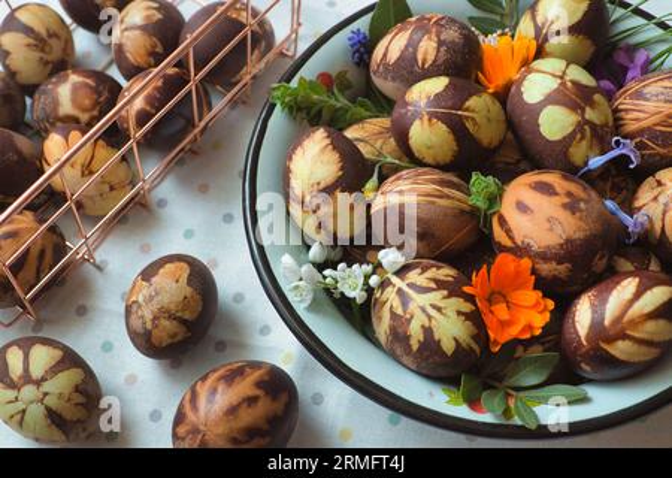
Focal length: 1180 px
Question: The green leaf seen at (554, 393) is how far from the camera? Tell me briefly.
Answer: The green leaf seen at (554, 393) appears at a camera distance of 52.0 centimetres.

